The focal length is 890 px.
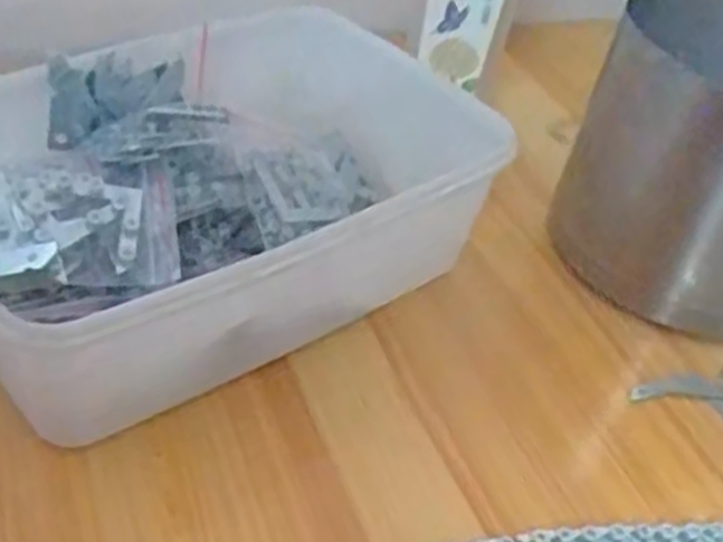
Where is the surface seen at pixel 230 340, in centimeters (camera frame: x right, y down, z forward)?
(-5.5, 2.9, 36.9)

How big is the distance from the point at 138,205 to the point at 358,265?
102mm

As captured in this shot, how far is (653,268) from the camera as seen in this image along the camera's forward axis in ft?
1.543

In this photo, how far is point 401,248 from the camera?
1.338 feet

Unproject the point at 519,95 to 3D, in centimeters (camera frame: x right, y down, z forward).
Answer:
(10.6, -12.0, 64.5)

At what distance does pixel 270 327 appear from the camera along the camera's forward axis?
1.260ft

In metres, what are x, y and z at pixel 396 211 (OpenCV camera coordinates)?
(0.014, -0.025, 0.385)

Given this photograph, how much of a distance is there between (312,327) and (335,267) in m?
0.041

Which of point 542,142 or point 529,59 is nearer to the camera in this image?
point 542,142

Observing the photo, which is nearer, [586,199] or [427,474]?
[427,474]

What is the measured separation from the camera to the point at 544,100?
0.679m

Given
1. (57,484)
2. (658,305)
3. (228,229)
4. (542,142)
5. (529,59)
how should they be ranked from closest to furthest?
1. (57,484)
2. (228,229)
3. (658,305)
4. (542,142)
5. (529,59)

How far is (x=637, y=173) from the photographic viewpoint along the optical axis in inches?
18.06

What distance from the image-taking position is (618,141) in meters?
0.457

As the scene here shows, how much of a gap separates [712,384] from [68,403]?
0.296m

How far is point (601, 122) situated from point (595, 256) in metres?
0.067

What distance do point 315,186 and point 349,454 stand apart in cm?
13.5

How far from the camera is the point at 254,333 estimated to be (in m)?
0.377

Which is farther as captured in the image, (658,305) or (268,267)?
(658,305)

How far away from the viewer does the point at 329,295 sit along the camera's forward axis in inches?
15.68

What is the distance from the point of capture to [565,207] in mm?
492

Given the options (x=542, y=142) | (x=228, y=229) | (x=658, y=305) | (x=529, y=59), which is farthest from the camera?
(x=529, y=59)
